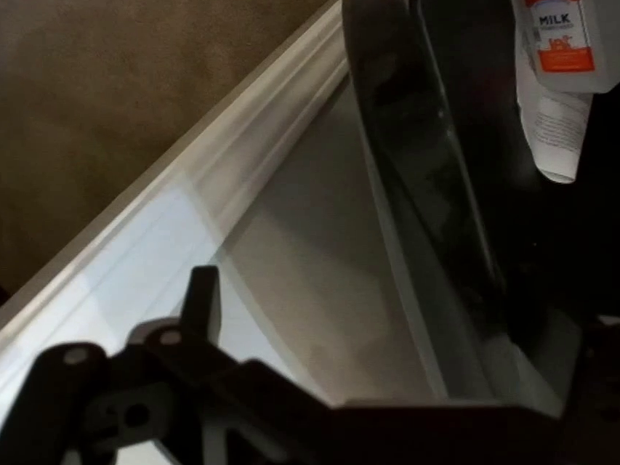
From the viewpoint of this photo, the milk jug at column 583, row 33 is 59.7 centimeters away.
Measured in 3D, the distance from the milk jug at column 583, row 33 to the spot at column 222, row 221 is 46.1 centimeters.
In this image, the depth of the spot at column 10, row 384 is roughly 25.0 centimeters.
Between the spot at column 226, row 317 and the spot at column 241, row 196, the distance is 9.6 centimeters.
